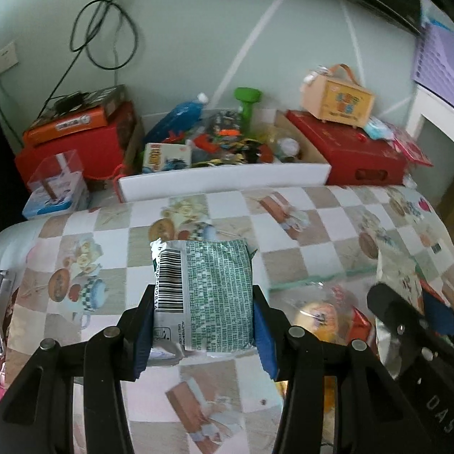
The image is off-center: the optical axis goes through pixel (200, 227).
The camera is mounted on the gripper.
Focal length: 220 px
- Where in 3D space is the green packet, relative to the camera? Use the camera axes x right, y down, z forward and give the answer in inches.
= (0.0, 1.0, 4.1)
